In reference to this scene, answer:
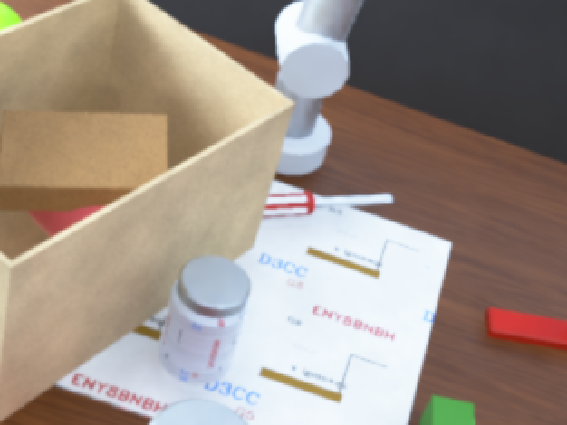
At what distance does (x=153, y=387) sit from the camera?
3.216 ft

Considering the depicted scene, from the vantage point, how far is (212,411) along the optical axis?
0.839 metres

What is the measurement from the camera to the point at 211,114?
1075 millimetres

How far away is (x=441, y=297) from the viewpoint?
1131 millimetres

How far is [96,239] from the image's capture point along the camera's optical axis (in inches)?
34.67

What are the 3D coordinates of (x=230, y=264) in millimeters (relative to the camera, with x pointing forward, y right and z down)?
(962, -41, 41)

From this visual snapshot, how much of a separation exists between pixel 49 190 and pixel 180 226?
10.4 cm

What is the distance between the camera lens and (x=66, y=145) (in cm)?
99.4

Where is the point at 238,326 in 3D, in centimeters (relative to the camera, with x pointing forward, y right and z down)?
(95.4, -3.5, 8.9)

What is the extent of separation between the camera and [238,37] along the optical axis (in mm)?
1626

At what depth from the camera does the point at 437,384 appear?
3.446 feet
